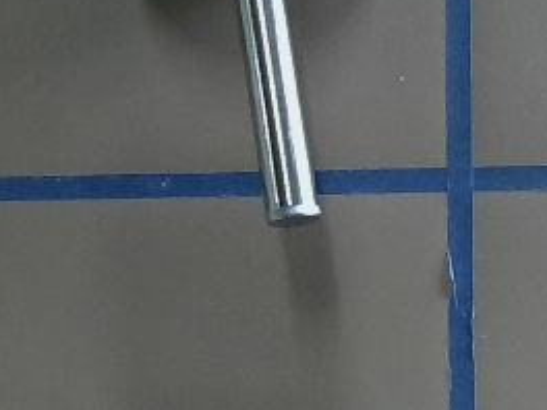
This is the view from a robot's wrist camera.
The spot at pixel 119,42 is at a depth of 40.4 cm.
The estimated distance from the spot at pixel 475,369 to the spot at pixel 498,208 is 6.4 cm.
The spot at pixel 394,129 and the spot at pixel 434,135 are 1.6 cm apart.
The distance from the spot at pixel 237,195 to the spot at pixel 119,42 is 7.9 cm.
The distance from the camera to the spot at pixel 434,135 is 37.7 cm.
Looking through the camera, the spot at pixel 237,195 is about 39.1 cm away.
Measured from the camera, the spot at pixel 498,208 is 37.1 cm away.
